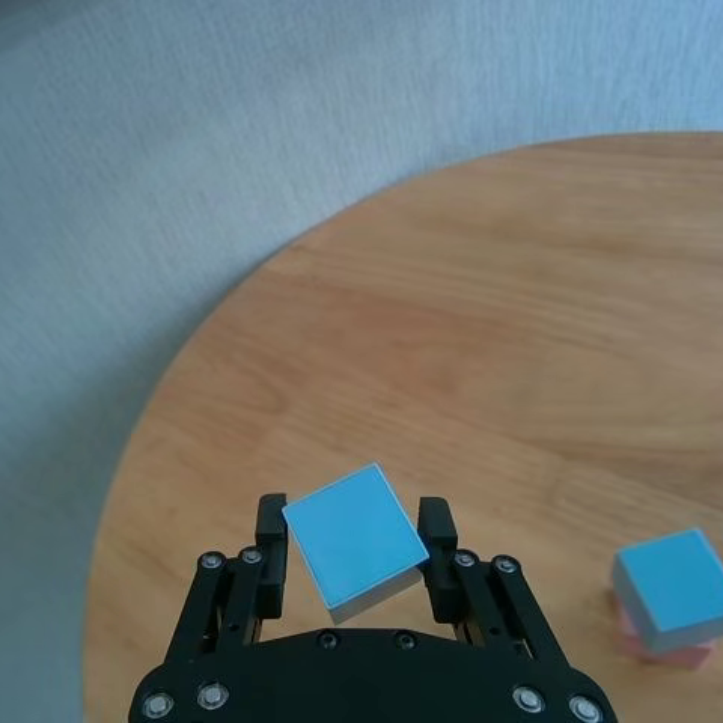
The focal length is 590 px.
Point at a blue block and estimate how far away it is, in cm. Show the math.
Location: (680, 595)
Endpoints: (651, 541), (706, 641)
Size in pixels = sqrt((706 - 651)**2 + (641 - 541)**2) = 114 px
True size ~ 3.9 cm
Distance from the camera = focal length * true size / size in pixels = 590 * 3.9 / 114 = 20.2 cm
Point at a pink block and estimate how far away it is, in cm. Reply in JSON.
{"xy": [690, 658], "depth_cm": 22.8}
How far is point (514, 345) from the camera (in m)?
0.364
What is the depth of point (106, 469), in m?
0.555
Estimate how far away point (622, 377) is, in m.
0.330
